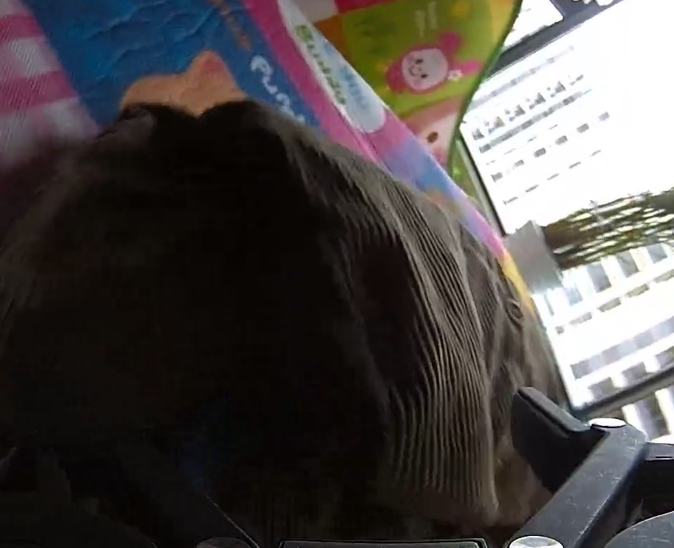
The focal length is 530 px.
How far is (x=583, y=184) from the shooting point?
238.8 cm

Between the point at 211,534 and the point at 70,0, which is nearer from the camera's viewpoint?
the point at 211,534

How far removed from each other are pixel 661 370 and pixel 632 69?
1.53m

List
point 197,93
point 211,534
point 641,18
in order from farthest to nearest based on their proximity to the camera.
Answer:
point 641,18, point 197,93, point 211,534

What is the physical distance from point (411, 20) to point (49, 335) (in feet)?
2.09

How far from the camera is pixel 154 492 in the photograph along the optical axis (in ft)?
0.25

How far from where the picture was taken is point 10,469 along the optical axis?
77 mm

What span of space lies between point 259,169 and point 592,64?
2.90 meters

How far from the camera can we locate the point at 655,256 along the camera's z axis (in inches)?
76.40

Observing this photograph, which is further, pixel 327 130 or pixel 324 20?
pixel 324 20

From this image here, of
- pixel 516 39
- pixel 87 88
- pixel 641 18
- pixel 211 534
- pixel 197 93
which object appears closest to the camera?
pixel 211 534

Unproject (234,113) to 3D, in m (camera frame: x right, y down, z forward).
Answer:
(-0.026, -0.040, 0.126)

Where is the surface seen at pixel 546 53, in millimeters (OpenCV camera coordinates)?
(1153, -1236, 2621)

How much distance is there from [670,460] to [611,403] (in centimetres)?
221.2

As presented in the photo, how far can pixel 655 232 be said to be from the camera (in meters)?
1.77

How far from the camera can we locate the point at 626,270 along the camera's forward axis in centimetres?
203.7

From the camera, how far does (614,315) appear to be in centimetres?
204.4

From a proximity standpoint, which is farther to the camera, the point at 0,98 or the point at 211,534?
the point at 0,98

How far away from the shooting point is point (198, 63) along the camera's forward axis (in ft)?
0.85

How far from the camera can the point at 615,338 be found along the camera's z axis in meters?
2.02

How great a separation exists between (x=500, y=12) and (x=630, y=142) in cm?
203.9

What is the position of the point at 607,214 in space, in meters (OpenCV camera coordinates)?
(1.050, -0.233, 1.879)
